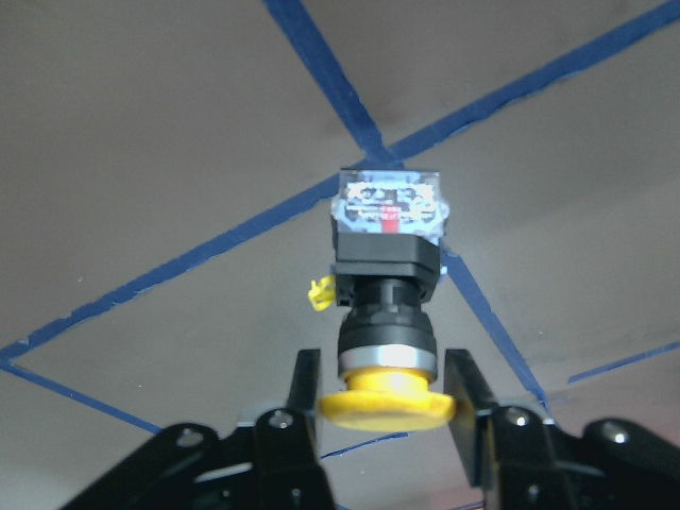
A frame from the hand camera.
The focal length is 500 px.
- quick check: pixel (662, 20) or pixel (570, 439) closer to cam?
- Pixel (570, 439)
